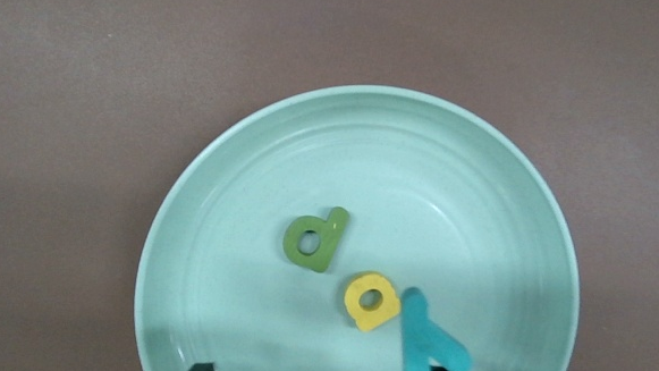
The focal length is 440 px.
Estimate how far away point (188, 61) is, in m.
0.20
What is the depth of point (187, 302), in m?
0.21
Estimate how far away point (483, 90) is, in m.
0.22
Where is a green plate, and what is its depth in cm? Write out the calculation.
Position in the image: (216, 221)
Edge pixels: (135, 289), (579, 289)
Size in pixels = 579 - 135 = 444 px
Physical size ≈ 20.0 cm
Distance = focal length * physical size / size in pixels = 440 * 20.0 / 444 = 19.8 cm
